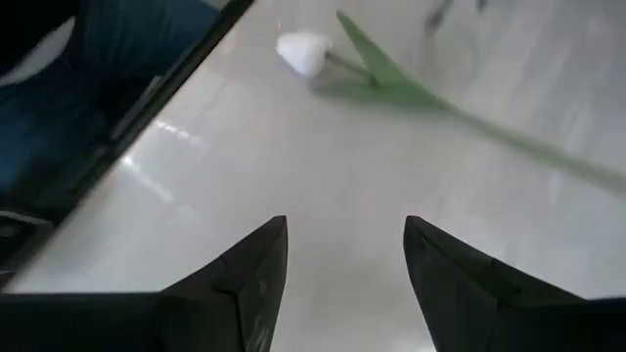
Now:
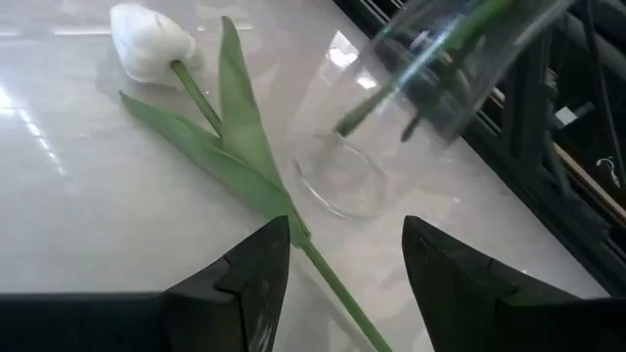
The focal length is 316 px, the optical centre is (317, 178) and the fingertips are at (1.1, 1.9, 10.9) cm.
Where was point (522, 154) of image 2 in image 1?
out of view
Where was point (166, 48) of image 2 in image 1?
[320, 53]
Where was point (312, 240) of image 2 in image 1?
[460, 106]
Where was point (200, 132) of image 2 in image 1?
[361, 83]
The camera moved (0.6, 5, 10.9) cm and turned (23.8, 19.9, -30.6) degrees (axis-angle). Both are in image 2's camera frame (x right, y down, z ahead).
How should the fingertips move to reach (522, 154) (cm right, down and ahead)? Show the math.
Same point in image 1: out of view, so can't triangulate
Depth ≈ 22.1 cm
Right of the camera ≈ 14.6 cm
Down from the camera ≈ -1.7 cm
Offset = (right, down, depth) - fingertips = (14.6, -1.7, 22.1) - (1.1, 1.9, 10.9) = (13.5, -3.6, 11.2) cm
Between the fingers? no
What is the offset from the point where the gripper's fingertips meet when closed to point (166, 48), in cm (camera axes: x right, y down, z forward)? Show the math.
Same point in image 1: (320, 53)
Lens distortion: small
Without the rotation = (320, 53) rotated by (-23.8, -19.9, 30.6) degrees = (242, 173)
Parallax in y = 173 - 48 = 125 px
Pixels from centre = 173 - 178 = -5 px
Depth = (focal length × move down - pixels from centre × move ahead) / parallax = (316 × 5 - (-5) × 10.9) / 125 = (1580 - (-54.5)) / 125 = 1634.5 / 125 = 13.1 cm
Right of the camera = (x - centre x) × depth / focal length = (166 - 317) × 13.1 / 316 = -6.3 cm
Down from the camera = (y - centre y) × depth / focal length = (48 - 178) × 13.1 / 316 = -5.4 cm
Offset = (right, down, depth) - fingertips = (-6.3, -5.4, 13.1) - (1.1, 1.9, 10.9) = (-7.4, -7.3, 2.2) cm
Between the fingers? no
